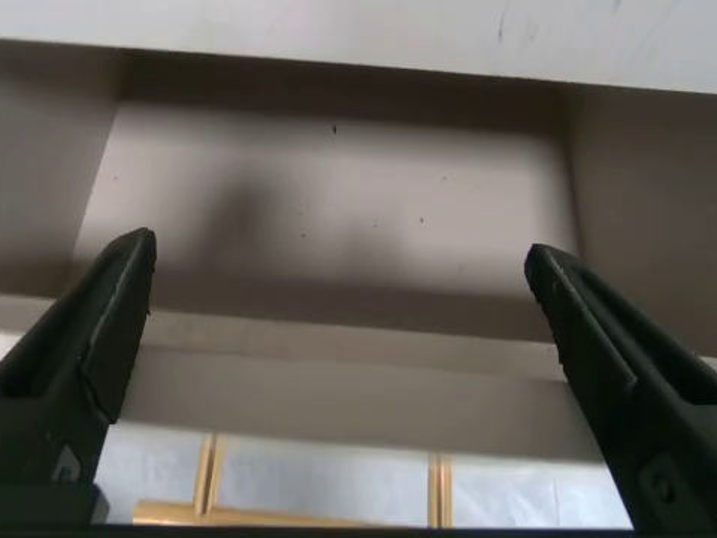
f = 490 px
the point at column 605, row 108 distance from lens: 31 cm.
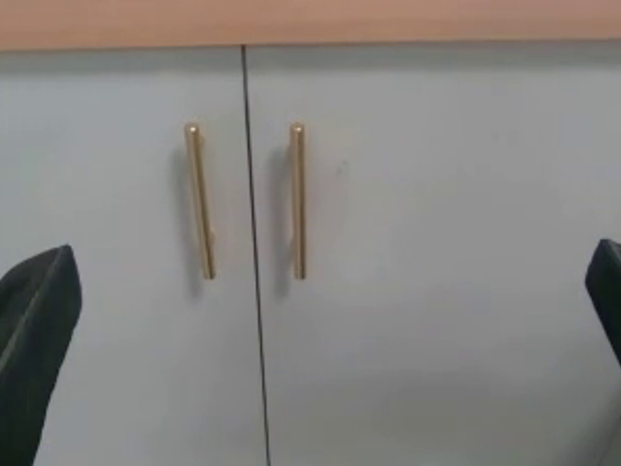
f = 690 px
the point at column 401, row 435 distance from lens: 79 cm.
